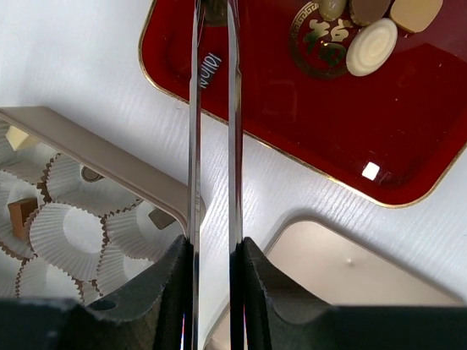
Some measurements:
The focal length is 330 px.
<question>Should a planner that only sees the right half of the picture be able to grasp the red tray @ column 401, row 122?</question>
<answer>yes</answer>
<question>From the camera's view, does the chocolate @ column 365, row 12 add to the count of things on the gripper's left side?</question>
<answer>no</answer>
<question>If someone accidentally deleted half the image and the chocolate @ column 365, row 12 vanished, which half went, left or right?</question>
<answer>right</answer>
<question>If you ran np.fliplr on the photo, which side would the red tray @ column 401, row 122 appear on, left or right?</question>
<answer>left</answer>
